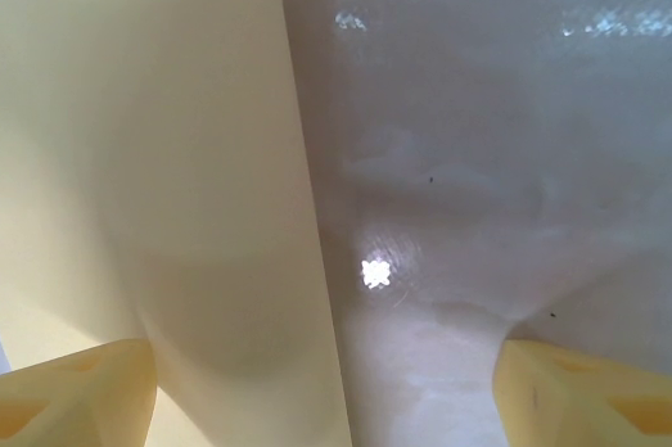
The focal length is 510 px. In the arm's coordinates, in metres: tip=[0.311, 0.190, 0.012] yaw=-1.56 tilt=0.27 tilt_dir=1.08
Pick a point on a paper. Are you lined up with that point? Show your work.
Paper: pixel (107, 114)
Going straight down, the gripper lands at: (330, 357)
Error right in the image: about -0.036 m
Error up in the image: about 0.046 m
Image right, in the arm's axes = (cos(yaw), sin(yaw)) = (cos(-1.56), sin(-1.56)) = (0.011, -1.000)
Image up, in the arm's axes = (-sin(yaw), cos(yaw)) = (1.000, 0.011)
Move = error right * image right + error up * image up = -0.036 * (0.011, -1.000) + 0.046 * (1.000, 0.011) = (0.046, 0.037) m
New position = tip + move = (0.311, 0.190) + (0.046, 0.037) = (0.357, 0.227) m
Length of the move = sqrt(0.046^2 + 0.037^2) = 0.059 m
Lined up (within 0.02 m)? 0.059 >= 0.02, so no
